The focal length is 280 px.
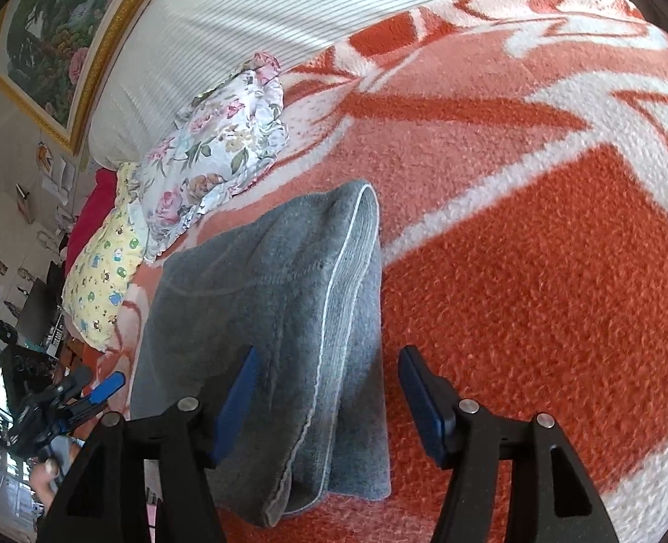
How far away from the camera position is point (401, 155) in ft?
0.70

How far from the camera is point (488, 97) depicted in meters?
0.18

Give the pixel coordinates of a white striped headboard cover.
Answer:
[221,35]

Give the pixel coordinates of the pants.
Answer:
[275,313]

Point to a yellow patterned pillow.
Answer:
(101,273)

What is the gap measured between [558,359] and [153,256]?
692 millimetres

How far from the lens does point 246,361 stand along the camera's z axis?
0.10 meters

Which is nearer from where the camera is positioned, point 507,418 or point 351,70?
point 507,418

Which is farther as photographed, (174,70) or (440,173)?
(174,70)

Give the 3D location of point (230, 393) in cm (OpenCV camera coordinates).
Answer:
(-3.4, 4.0, 8.3)

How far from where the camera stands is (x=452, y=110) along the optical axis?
199 millimetres

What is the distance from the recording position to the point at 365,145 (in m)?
0.26

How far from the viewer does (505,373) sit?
0.10 metres

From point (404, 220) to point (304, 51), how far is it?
426 millimetres

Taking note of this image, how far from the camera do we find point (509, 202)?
140 mm

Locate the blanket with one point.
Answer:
(535,273)

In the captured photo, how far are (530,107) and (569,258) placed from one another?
0.13m

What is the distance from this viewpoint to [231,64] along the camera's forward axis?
40.7cm

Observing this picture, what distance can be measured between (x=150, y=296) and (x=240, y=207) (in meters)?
0.30

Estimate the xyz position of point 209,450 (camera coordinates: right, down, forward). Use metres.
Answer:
(-0.033, 0.048, 0.059)

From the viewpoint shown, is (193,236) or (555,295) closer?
(555,295)
